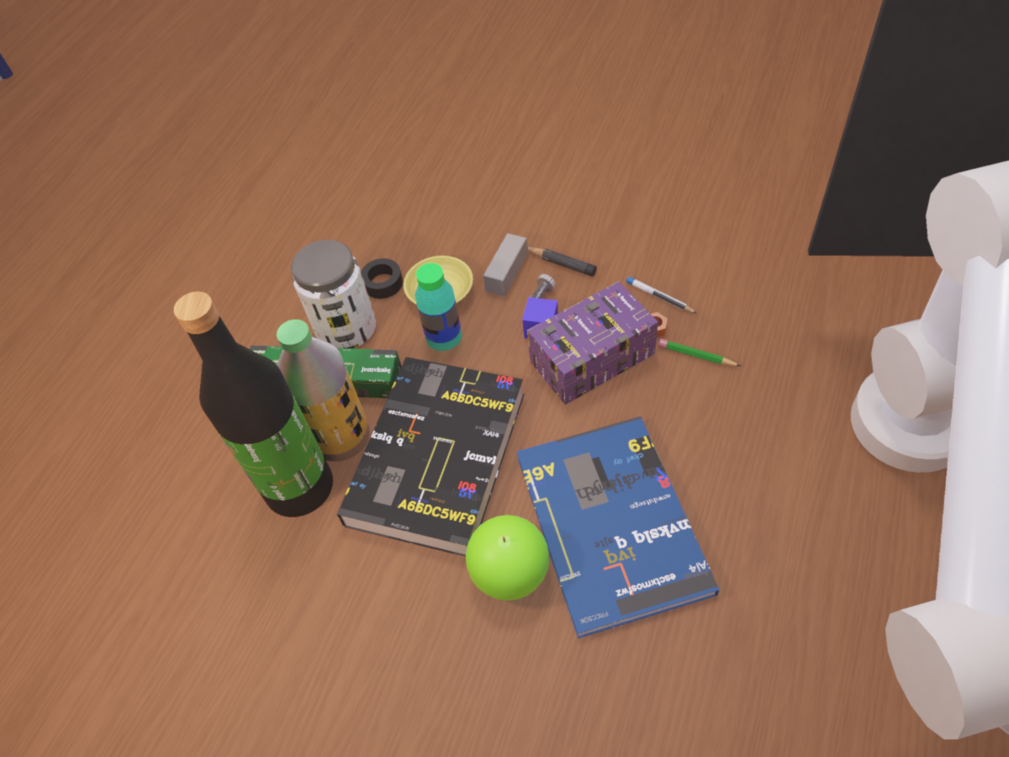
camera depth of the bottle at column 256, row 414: 0.744 m.
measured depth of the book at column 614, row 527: 0.842 m.
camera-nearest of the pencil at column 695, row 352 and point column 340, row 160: The pencil at column 695, row 352.
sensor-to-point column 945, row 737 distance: 0.583 m.
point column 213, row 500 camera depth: 0.915 m.
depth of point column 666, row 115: 1.221 m.
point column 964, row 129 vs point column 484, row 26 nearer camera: Point column 964, row 129.
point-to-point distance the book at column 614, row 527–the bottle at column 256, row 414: 0.361 m.
